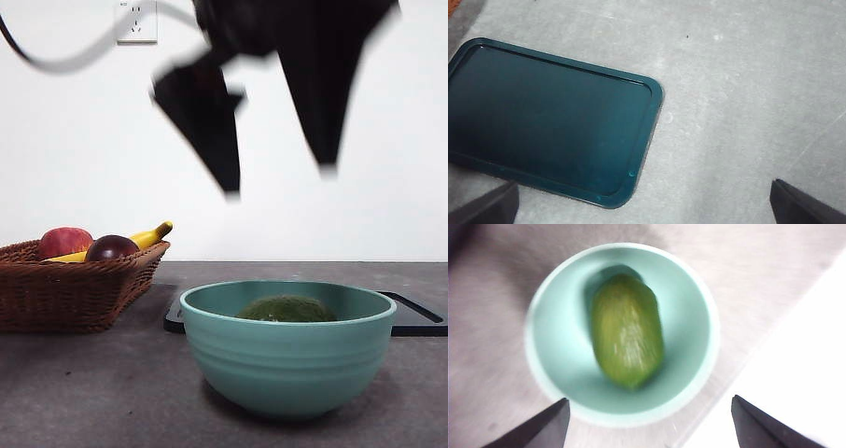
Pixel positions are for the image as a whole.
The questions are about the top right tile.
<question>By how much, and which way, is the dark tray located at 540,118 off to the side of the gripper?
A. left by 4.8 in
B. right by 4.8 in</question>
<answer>A</answer>
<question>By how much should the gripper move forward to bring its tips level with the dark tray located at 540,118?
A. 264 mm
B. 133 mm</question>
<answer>A</answer>
